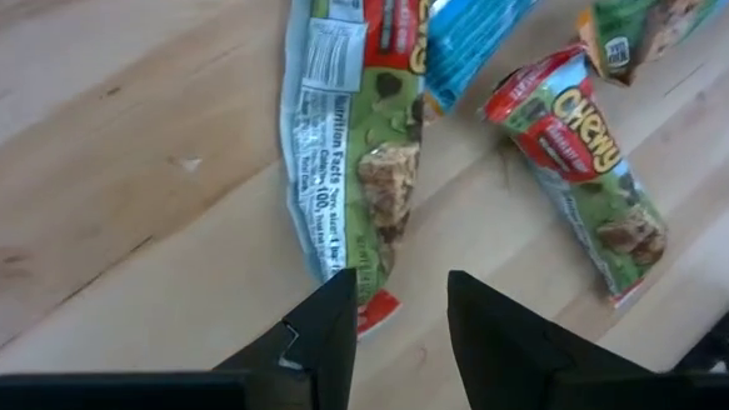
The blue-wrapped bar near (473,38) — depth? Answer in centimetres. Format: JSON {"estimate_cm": 12.6}
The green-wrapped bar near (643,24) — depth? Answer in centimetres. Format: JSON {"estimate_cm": 14.4}
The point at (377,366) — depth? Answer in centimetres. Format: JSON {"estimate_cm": 15.9}
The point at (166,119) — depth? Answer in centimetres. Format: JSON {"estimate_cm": 11.5}
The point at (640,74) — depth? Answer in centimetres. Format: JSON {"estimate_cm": 17.8}
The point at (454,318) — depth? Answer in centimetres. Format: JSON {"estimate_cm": 9.8}
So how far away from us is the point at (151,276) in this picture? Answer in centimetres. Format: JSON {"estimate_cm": 12.1}
